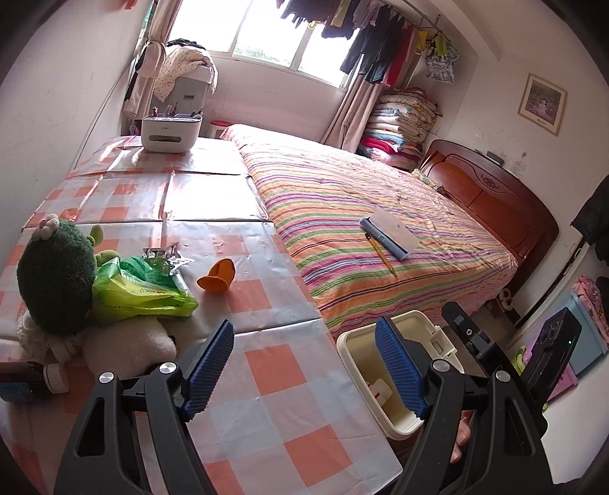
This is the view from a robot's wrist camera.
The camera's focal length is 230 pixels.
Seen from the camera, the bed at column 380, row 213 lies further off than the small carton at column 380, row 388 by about 167 millimeters.
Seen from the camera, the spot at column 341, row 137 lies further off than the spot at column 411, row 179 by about 804 millimeters.
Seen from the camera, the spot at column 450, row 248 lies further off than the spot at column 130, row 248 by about 467 millimeters.
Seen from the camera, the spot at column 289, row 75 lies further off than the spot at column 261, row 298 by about 1733 millimeters.
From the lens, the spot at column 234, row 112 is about 2130 millimeters away.
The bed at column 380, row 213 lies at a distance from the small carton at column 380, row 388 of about 433 millimeters.
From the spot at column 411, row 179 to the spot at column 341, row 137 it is 1235 millimeters.
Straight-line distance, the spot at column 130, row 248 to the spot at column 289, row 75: 2710 millimeters.
